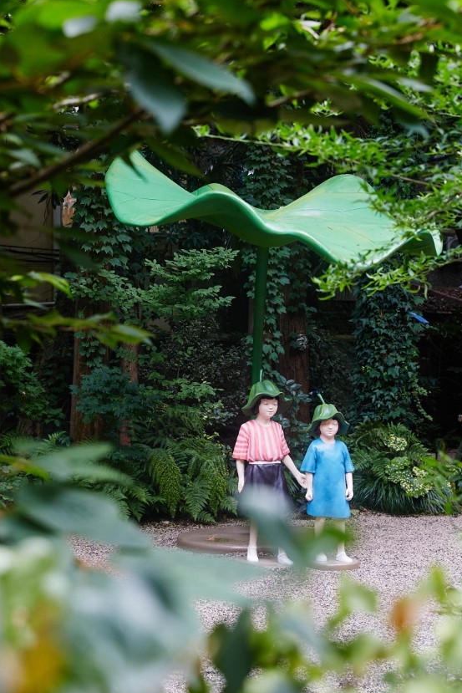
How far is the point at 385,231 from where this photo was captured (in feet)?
18.7

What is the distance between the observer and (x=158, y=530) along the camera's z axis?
22.4ft

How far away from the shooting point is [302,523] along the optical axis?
23.3ft

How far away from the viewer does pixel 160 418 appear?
25.6 ft

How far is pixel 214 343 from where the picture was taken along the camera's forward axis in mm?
10249

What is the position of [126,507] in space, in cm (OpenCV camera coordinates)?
(-96, 149, 658)

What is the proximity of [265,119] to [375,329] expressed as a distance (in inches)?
334

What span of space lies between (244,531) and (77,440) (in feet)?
7.61

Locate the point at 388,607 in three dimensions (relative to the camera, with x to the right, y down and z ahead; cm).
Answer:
(93, 154, 424)

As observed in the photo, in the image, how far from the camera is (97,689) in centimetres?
35

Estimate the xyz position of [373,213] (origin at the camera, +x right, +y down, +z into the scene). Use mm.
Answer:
(1149, -1074, 5826)

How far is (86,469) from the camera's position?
49cm

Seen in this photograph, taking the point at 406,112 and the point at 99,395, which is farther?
the point at 99,395

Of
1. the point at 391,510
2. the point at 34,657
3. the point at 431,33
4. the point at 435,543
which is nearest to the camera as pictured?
the point at 34,657

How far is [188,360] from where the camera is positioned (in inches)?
335

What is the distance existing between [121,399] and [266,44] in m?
6.81

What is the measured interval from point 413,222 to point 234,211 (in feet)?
12.0

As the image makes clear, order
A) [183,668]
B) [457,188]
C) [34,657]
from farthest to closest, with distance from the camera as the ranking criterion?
[457,188], [183,668], [34,657]

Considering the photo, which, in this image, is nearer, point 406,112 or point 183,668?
point 183,668

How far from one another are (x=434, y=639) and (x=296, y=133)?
302 centimetres

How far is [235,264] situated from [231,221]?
382cm

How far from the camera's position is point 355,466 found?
26.8 ft
